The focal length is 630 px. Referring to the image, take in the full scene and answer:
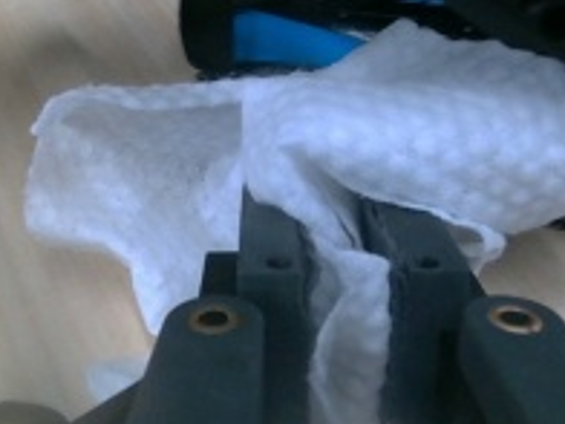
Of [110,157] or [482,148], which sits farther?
[110,157]

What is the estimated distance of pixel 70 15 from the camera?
0.553 feet

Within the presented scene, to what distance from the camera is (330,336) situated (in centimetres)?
7.5

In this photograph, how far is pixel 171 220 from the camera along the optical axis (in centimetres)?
9.8

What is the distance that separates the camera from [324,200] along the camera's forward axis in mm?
82

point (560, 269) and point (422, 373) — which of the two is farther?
point (560, 269)

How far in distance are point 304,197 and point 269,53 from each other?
0.125 feet

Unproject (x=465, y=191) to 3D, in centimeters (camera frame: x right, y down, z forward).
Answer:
(2.3, -0.3, 8.0)

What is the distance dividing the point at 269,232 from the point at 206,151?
23 millimetres

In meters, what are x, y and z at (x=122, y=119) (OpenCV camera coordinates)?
(-0.024, -0.014, 0.094)

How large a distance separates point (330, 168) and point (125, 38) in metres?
0.10

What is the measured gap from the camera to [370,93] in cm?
8.2

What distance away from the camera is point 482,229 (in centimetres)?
8.2

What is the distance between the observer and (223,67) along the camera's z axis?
92 millimetres

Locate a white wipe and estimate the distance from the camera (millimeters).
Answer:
(410, 145), 78 millimeters

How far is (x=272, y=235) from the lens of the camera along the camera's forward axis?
0.08 meters

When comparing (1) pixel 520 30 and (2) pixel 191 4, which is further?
(2) pixel 191 4

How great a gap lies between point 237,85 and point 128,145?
0.02 m
